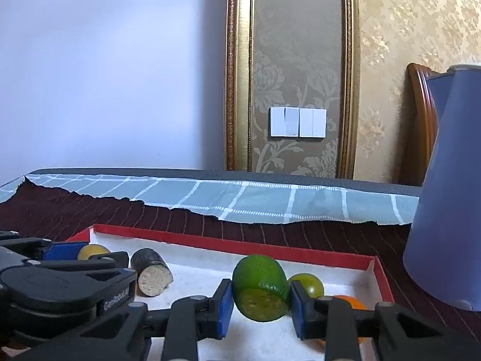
> Where should a robot be, right or left of the blue kettle at pixel (475, 228), to pull it away from the side edge of the picture it's nearest?
left
> Which way would a fan aimed from the green fruit at pixel (256, 272) at the blue kettle at pixel (475, 228) push the air, left or right as seen by the camera?
right
> If the blue kettle at pixel (475, 228) and the green fruit at pixel (256, 272) were towed in a line straight toward the camera, would the blue kettle at pixel (475, 228) be in front?
no
